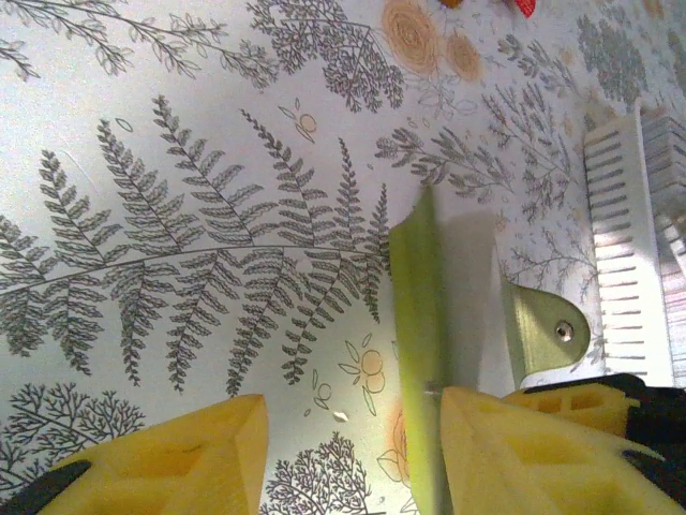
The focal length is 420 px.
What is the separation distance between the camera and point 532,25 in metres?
0.297

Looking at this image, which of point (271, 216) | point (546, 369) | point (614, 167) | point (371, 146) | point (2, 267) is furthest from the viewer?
point (614, 167)

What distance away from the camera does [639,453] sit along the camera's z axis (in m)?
0.063

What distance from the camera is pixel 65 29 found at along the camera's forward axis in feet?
0.398

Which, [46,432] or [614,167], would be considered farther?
[614,167]

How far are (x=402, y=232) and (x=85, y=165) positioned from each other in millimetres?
123

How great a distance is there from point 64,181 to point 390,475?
15.4 cm

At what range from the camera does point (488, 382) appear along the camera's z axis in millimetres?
208

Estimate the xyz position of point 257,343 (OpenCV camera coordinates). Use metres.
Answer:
(-0.030, 0.029, 0.142)

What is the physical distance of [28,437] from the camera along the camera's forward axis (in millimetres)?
103

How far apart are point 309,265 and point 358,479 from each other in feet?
0.273

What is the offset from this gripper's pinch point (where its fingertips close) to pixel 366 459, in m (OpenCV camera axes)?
(0.006, 0.044, 0.067)

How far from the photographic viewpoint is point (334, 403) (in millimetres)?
156

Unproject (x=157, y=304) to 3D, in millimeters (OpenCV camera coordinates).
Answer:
(-57, 14, 125)

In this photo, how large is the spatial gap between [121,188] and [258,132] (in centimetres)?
5.3

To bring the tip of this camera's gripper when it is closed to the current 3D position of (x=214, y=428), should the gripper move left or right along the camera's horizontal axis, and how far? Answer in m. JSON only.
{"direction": "left", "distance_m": 0.026}

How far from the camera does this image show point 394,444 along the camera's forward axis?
170mm

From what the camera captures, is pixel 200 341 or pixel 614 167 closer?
pixel 200 341

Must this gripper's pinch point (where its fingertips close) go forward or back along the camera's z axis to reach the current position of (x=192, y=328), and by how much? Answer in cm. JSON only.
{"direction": "forward", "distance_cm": 3.6}

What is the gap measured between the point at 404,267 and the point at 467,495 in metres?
0.116

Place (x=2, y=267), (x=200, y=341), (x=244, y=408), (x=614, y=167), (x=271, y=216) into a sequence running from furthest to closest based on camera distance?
(x=614, y=167) > (x=271, y=216) > (x=200, y=341) > (x=2, y=267) > (x=244, y=408)

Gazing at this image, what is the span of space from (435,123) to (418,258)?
0.251ft

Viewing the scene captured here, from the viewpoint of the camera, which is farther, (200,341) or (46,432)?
(200,341)

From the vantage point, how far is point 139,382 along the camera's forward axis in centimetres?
11.9

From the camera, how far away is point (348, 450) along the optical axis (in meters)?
0.157

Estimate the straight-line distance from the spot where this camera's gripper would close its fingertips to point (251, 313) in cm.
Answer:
6.1

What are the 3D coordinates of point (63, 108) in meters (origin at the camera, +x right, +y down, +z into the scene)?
(-0.081, -0.043, 0.118)
